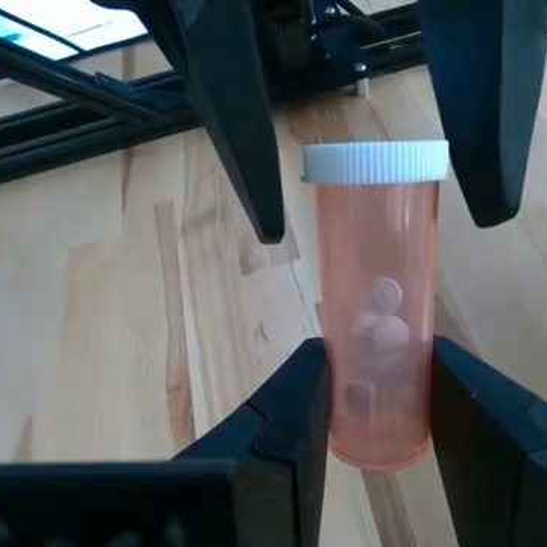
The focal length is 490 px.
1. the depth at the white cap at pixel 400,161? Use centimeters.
~8.3 cm
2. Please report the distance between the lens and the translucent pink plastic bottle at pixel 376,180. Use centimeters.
~8.4 cm
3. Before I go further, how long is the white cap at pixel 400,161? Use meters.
~0.026 m
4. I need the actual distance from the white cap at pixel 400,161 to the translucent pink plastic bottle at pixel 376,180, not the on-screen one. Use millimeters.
~5 mm
